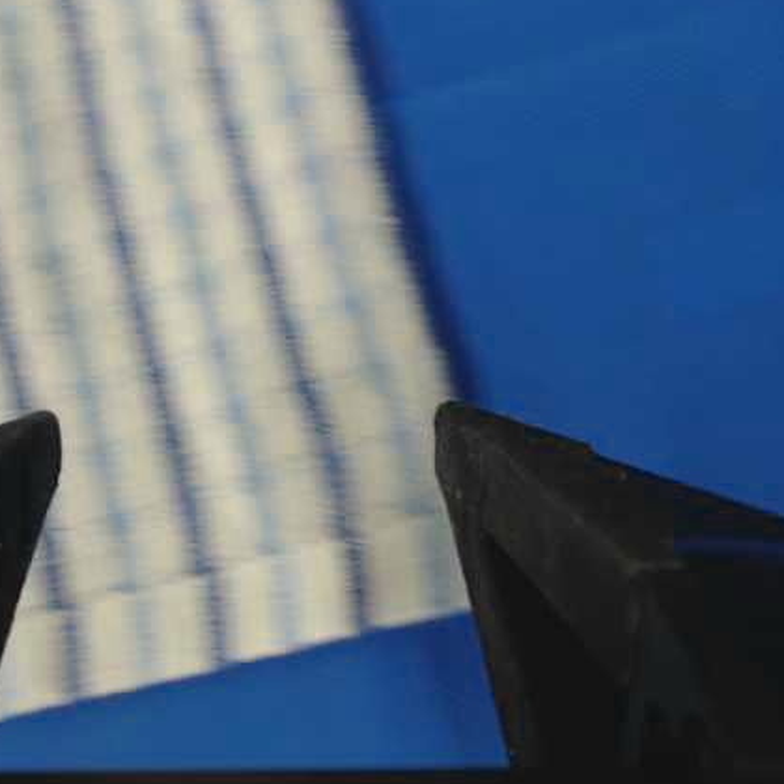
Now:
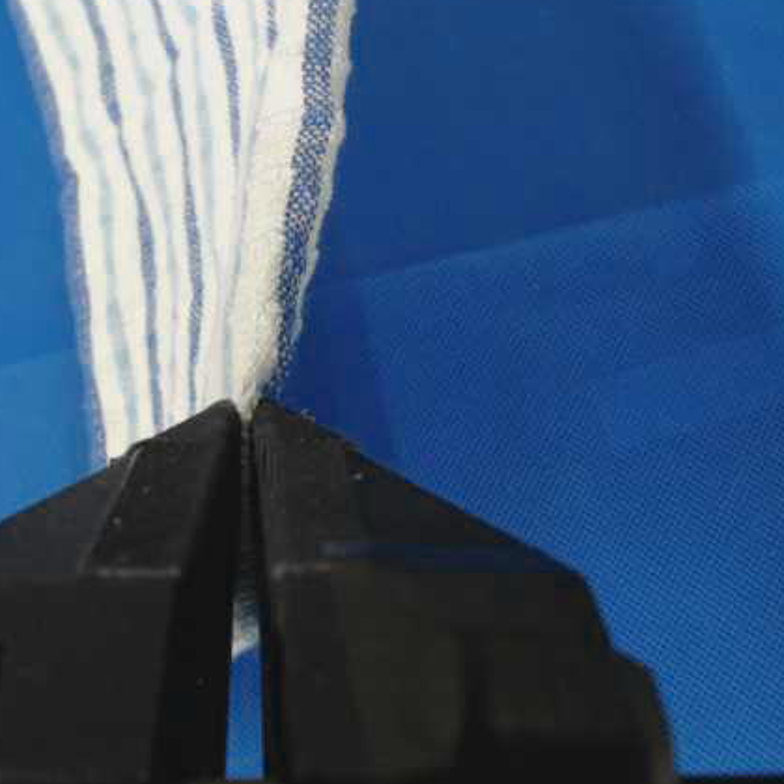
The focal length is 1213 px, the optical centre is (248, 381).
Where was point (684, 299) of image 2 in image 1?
[747, 124]
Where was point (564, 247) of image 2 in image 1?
[590, 66]
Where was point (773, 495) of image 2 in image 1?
out of view
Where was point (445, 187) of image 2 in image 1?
out of view
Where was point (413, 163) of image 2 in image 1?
out of view
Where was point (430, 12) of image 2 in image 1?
out of view
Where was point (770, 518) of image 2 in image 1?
out of view
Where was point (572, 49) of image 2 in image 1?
out of view
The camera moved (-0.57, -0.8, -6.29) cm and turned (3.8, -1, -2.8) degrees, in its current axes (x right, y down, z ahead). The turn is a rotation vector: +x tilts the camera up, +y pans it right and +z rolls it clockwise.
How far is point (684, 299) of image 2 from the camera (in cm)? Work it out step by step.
In image 1: (747, 124)
Lens distortion: small
Corrected for the turn = (747, 124) rotated by (-3.8, 1, 2.8) degrees = (776, 230)
Shift in x = 776 - 684 = 92 px
Pixels from centre = 776 - 248 = 528 px
Depth = (focal length × move right - pixels from centre × move ahead) / shift = (1213 × (-0.57) - 528 × (-6.29)) / 92 = (-691.41 - (-3321.12)) / 92 = 2629.71 / 92 = 28.6 cm
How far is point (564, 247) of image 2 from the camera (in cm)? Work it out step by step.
In image 1: (590, 66)
Lens distortion: small
Corrected for the turn = (590, 66) rotated by (-3.8, 1, 2.8) degrees = (621, 166)
Shift in y = 166 - 247 = -81 px
Pixels from centre = 166 - 381 = -215 px
Depth = (focal length × move down - pixels from centre × move ahead) / shift = (1213 × (-0.8) - (-215) × (-6.29)) / (-81) = (-970.4 - 1352.35) / (-81) = -2322.75 / (-81) = 28.7 cm
